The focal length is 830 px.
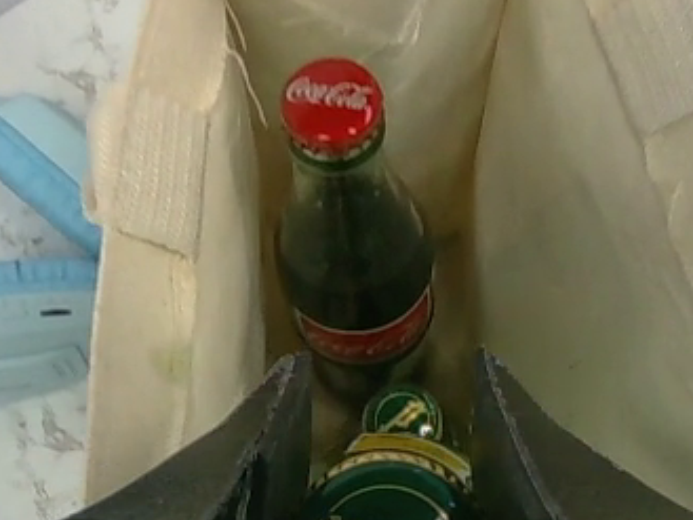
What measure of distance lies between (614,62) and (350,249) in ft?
0.339

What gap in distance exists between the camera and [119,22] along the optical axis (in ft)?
1.899

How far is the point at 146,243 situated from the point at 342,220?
0.079 metres

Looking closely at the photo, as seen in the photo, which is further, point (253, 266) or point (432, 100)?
point (432, 100)

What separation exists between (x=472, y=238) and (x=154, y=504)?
11.36 inches

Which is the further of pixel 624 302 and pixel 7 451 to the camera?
pixel 7 451

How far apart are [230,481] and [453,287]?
0.320m

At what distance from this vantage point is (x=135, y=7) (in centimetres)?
58.2

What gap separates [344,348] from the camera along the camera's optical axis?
0.329 meters

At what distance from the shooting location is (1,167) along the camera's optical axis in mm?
442

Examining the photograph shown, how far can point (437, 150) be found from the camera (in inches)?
13.07

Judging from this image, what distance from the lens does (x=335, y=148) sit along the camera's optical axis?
216mm

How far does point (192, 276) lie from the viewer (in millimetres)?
213

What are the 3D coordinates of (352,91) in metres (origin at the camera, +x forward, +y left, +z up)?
(0.217, -0.002, 0.044)

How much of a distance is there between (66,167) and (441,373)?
221 mm

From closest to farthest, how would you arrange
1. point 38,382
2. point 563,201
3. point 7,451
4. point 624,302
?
point 624,302, point 563,201, point 38,382, point 7,451

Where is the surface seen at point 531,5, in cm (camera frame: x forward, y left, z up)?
(26.0, -5.9, 8.1)

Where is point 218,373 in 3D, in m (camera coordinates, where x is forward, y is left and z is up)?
(0.221, 0.034, -0.030)

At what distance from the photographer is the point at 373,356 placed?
1.108 feet

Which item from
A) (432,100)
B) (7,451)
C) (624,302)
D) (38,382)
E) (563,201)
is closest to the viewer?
(624,302)

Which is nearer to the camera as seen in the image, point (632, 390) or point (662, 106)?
point (662, 106)

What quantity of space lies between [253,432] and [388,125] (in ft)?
0.657

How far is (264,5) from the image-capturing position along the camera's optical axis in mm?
246
